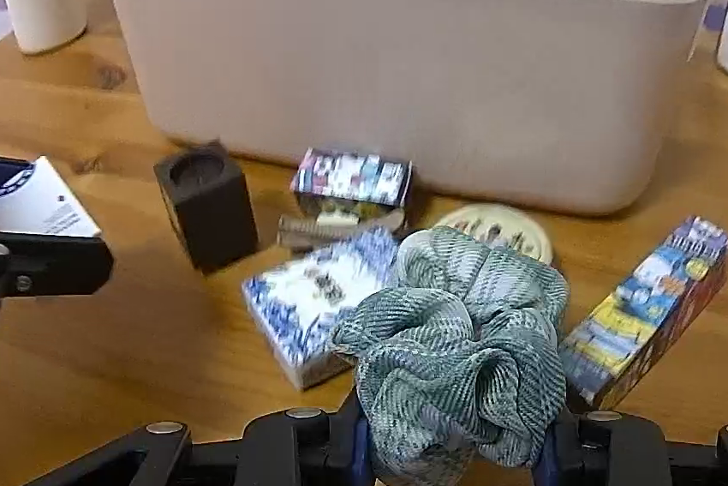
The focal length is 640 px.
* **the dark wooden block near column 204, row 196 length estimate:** 54 mm.
